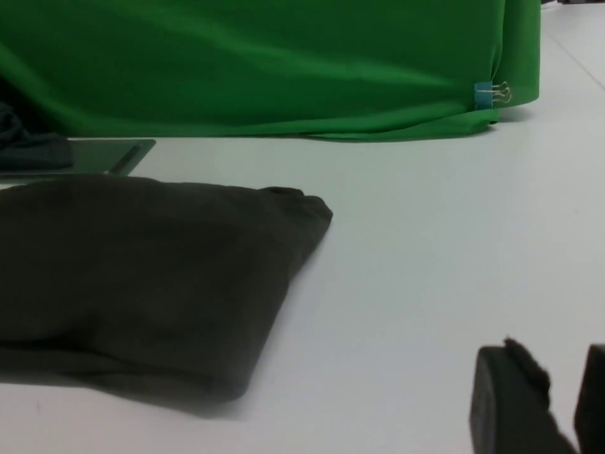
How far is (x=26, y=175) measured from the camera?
0.628 metres

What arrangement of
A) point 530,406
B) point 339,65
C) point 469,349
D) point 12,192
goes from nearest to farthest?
1. point 530,406
2. point 469,349
3. point 12,192
4. point 339,65

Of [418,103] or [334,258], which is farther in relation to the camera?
[418,103]

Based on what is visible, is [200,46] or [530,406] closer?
[530,406]

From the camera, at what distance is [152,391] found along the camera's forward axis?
0.339 metres

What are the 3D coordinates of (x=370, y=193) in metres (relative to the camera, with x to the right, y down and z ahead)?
(0.063, -0.031, 0.526)

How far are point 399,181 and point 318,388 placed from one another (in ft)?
0.873

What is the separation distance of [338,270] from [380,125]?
0.282 meters

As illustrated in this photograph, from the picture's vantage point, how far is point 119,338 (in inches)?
13.53

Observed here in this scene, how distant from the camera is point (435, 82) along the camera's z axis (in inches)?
25.51

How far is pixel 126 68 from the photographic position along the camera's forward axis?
0.686 m

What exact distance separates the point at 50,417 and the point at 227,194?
0.196 metres

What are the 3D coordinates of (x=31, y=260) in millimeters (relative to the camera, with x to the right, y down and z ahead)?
(-184, 23, 403)

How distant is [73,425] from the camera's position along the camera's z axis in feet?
1.062

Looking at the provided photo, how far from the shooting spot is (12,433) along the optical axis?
32.3cm

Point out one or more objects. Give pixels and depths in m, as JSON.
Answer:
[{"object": "desk", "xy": [488, 221], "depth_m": 0.463}, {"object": "blue binder clip", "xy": [485, 94], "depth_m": 0.647}, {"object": "shirt", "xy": [110, 264], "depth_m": 0.389}]

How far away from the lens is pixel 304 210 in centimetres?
46.6

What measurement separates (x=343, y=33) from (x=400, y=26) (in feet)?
0.205
